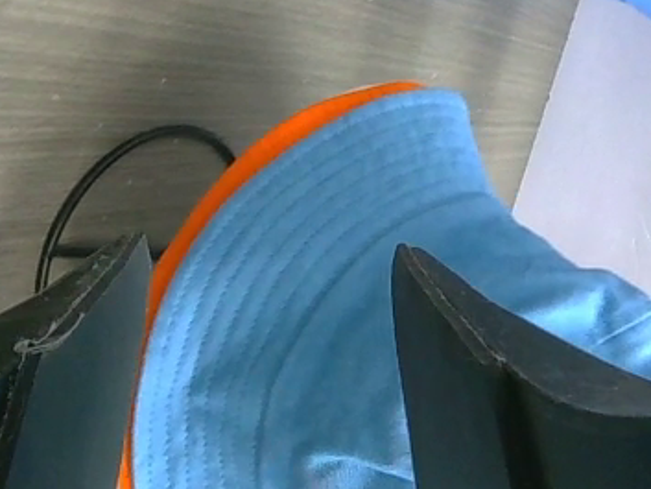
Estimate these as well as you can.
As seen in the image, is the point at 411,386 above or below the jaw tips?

below

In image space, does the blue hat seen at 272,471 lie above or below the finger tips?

below

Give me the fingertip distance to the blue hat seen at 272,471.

13.3 cm

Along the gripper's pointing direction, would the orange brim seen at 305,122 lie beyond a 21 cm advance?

nope

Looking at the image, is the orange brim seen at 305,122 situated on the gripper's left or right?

right

